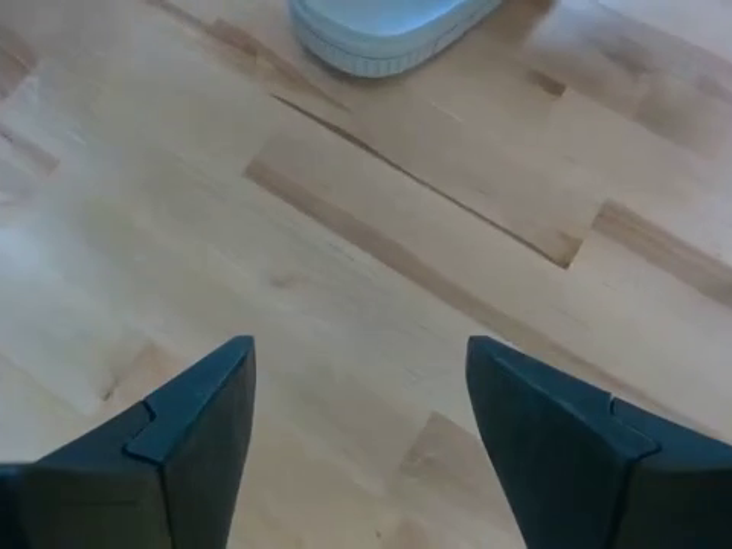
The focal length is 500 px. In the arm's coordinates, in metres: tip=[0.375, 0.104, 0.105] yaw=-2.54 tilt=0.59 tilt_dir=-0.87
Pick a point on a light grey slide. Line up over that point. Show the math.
Light grey slide: pixel (375, 37)
Spot straight below the gripper: (368, 372)
Gap right in the picture ~ 0.005 m
Gap up in the picture ~ 0.150 m
Picture right, in the arm's axes = (cos(yaw), sin(yaw)) = (cos(-2.54), sin(-2.54)) = (-0.824, -0.566)
Picture up, in the arm's axes = (-sin(yaw), cos(yaw)) = (0.566, -0.824)
Move = gap right * picture right + gap up * picture up = 0.005 * (-0.824, -0.566) + 0.150 * (0.566, -0.824) = (0.081, -0.126) m
Target = tip + move = (0.375, 0.104) + (0.081, -0.126) = (0.456, -0.022) m
Length of the move = sqrt(0.081**2 + (-0.126)**2) = 0.150 m
Lined up already (within 0.02 m)? 0.150 >= 0.02, so no
